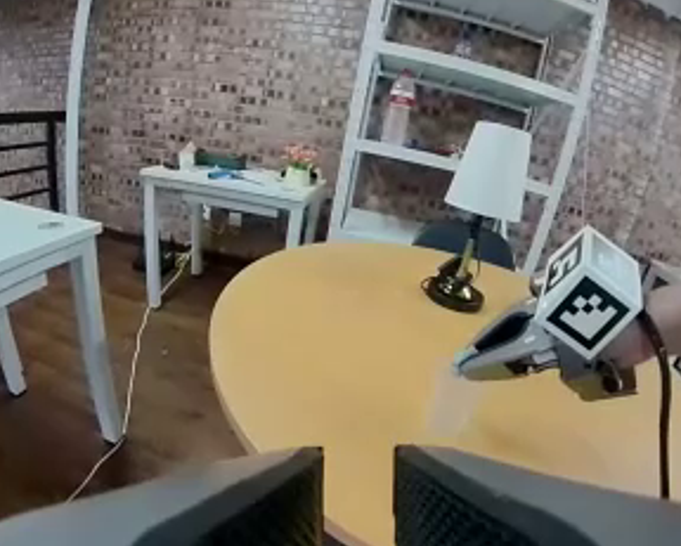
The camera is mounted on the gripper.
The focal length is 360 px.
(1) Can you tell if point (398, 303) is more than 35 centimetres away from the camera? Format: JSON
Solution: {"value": true}
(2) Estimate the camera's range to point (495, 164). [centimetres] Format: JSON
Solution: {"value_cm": 63.0}
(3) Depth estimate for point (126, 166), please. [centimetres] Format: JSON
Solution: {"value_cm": 239.3}
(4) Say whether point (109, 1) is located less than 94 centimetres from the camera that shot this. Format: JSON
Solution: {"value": false}
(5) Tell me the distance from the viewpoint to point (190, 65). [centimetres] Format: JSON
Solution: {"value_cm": 209.0}
